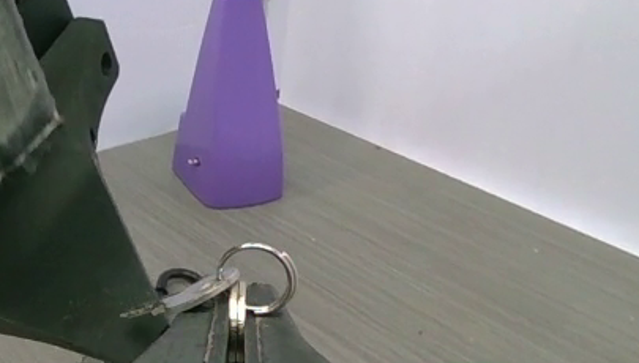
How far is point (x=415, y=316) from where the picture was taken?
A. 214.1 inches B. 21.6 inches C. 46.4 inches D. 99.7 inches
B. 21.6 inches

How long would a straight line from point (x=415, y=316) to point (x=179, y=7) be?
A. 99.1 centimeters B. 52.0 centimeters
B. 52.0 centimeters

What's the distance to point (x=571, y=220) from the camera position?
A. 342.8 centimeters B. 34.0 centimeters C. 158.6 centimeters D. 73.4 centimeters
D. 73.4 centimeters

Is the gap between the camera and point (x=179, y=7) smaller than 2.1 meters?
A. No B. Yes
B. Yes

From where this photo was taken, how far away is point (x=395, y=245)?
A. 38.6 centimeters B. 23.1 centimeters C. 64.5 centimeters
C. 64.5 centimeters

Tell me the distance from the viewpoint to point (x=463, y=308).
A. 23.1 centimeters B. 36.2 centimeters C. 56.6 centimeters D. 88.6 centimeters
C. 56.6 centimeters

